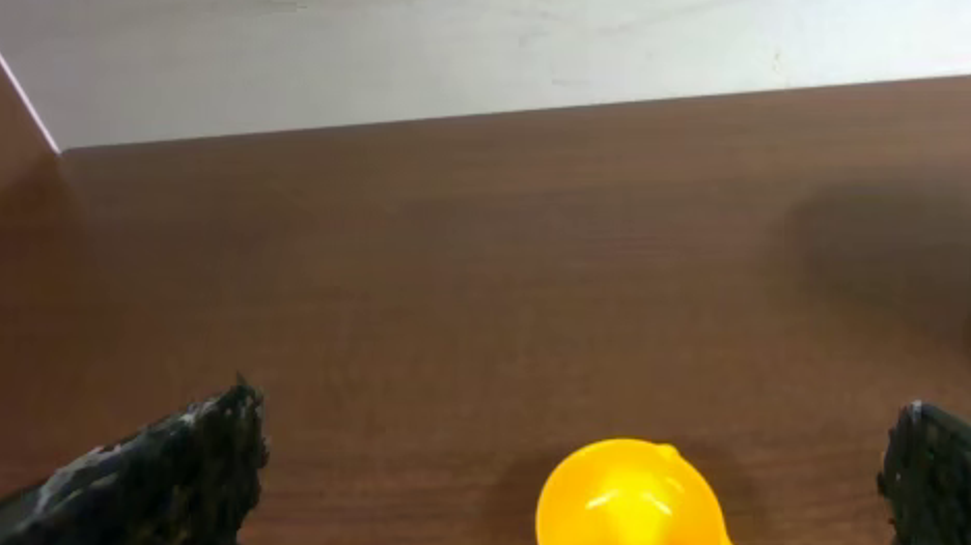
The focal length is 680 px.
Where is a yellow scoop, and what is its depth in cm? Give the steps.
Location: (629, 514)
Edge pixels: (538, 503), (716, 503)
Size in pixels = 716 - 538 = 178 px
Actual size ≈ 6.3 cm
Depth = focal length * actual size / size in pixels = 680 * 6.3 / 178 = 24.1 cm
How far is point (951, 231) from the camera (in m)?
0.407
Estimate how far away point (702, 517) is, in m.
0.238
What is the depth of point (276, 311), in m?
0.404
